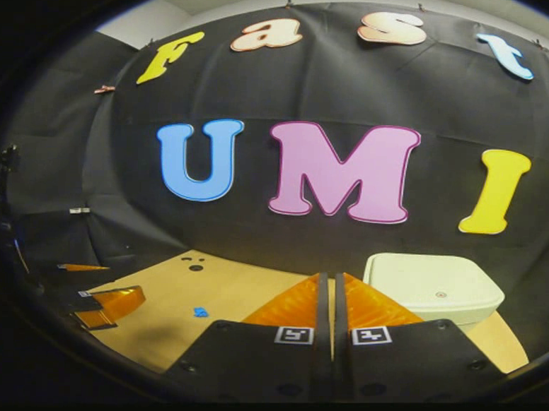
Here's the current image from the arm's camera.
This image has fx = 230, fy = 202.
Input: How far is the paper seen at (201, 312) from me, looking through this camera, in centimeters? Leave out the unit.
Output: 59.9
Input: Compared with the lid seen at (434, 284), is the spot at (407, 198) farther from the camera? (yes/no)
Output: Yes.
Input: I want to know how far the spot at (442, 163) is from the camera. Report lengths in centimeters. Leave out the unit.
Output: 40.8
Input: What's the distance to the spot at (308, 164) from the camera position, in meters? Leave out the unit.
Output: 0.534
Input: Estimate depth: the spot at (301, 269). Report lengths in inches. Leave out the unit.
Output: 27.1
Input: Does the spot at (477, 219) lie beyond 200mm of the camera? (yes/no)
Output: Yes.
